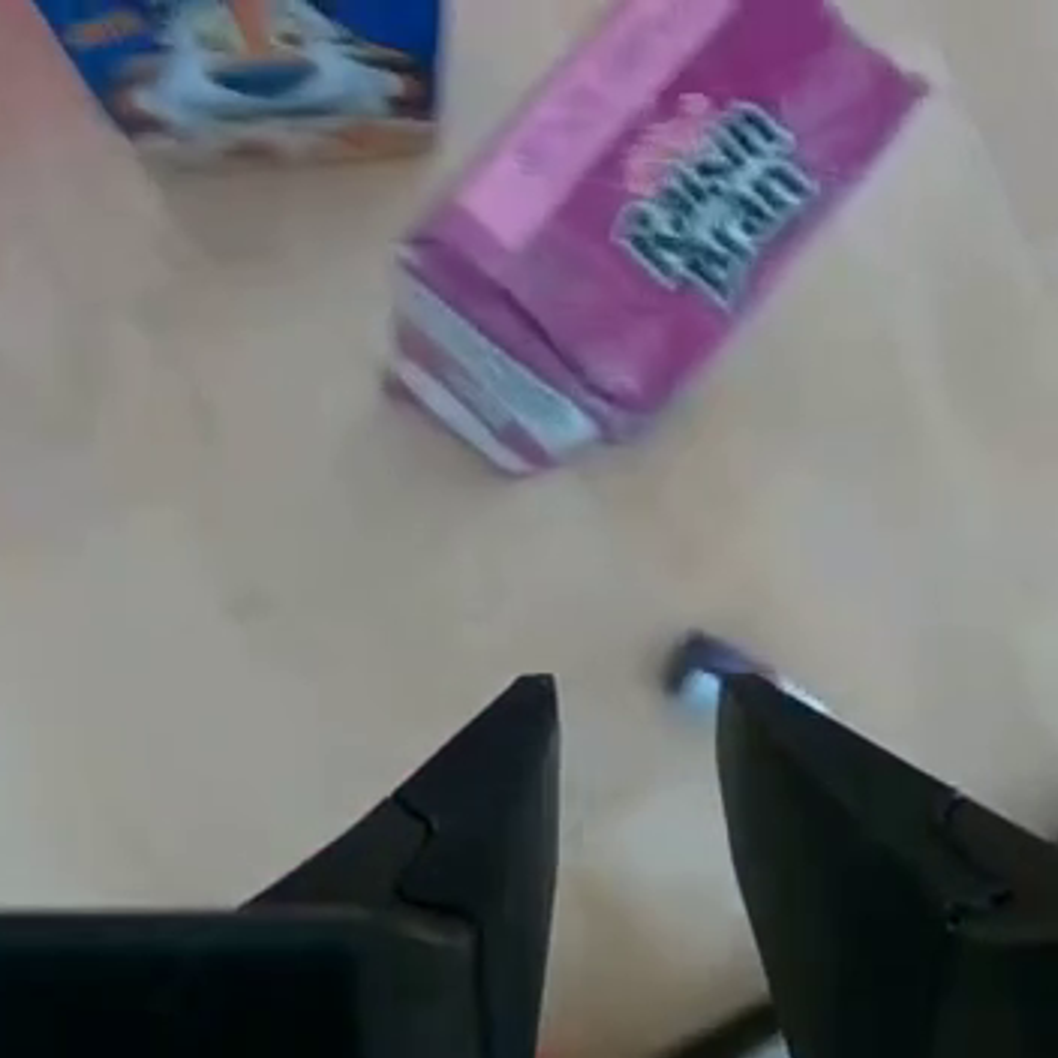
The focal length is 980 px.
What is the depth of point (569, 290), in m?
0.133
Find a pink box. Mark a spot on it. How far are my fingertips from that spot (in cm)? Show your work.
Where the fingertips would meet: at (633, 713), depth: about 10.9 cm
Pink box: at (605, 244), depth: about 13.3 cm
Ahead = object depth - fingertip depth = 13.3 - 10.9 = 2.4 cm
Right of the fingertips: about -0.1 cm
Down from the fingertips: about -6.0 cm
Total distance = sqrt(ahead^2 + right^2 + down^2) = sqrt(2.4^2 + (-0.1)^2 + (-6.0)^2) = 6.5 cm
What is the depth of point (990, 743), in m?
0.270
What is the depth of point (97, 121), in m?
0.236
